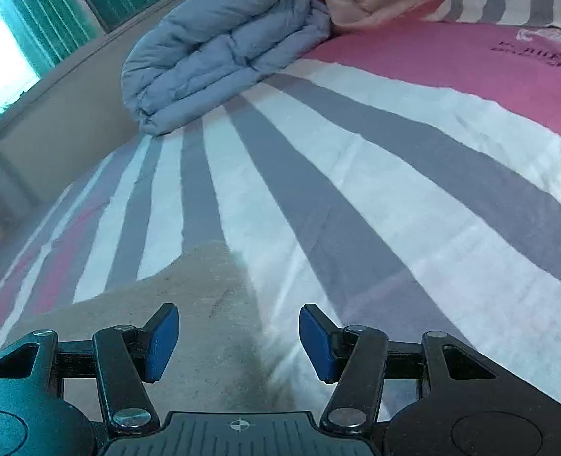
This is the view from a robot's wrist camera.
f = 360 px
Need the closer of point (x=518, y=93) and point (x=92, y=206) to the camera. point (x=518, y=93)
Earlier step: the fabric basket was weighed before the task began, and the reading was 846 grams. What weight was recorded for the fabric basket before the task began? 846 grams
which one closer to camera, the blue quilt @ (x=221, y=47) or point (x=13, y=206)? the blue quilt @ (x=221, y=47)
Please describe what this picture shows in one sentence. A black gripper with blue-padded fingers is positioned over a bed with a striped sheet, on which lie a bunched blue-grey quilt and a greyish-beige cloth.
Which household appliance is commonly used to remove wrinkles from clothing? An iron
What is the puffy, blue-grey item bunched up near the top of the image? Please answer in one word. Quilt
